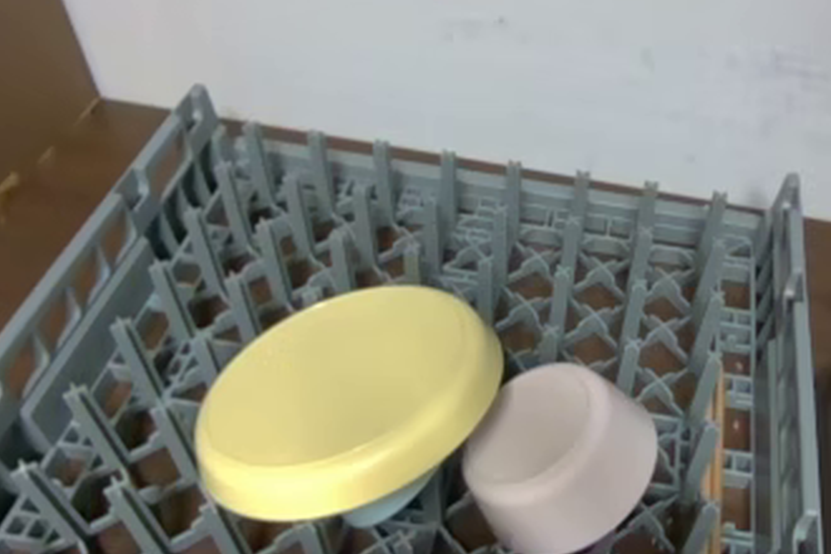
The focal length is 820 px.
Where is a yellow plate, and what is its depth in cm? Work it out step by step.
Position in the image: (346, 401)
Opposite edges: (201, 474), (489, 330)
Span in the image = sqrt((489 - 201)^2 + (474 - 330)^2) = 322 px
True span: about 17.2 cm
Distance from the camera = focal length * true span / span in the image = 820 * 17.2 / 322 = 43.8 cm
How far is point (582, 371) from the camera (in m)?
0.48
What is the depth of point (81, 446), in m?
0.54
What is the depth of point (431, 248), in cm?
66.9
